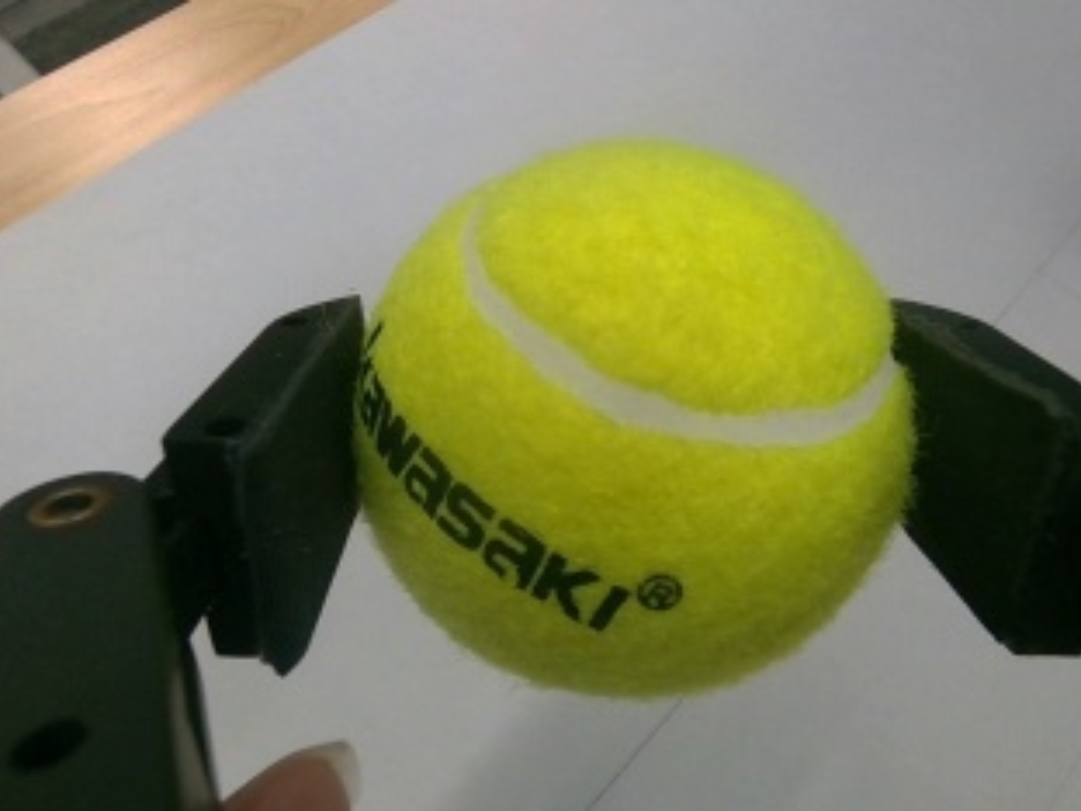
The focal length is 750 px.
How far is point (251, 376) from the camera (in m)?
0.088
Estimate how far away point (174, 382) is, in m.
0.258
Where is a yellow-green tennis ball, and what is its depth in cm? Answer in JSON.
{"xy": [628, 532], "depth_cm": 7.9}
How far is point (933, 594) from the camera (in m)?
0.234
